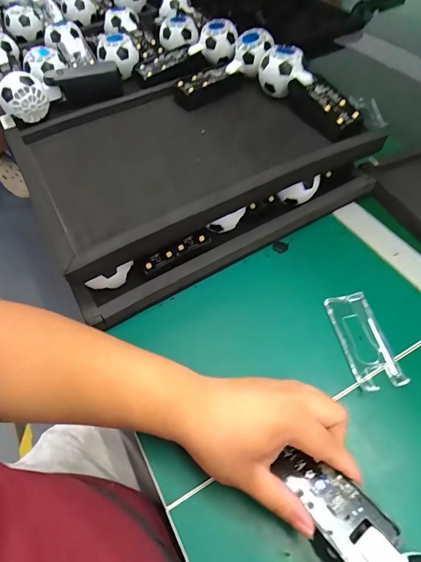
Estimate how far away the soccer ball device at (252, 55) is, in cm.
53.0
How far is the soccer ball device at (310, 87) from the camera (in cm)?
47.7
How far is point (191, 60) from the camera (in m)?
0.530
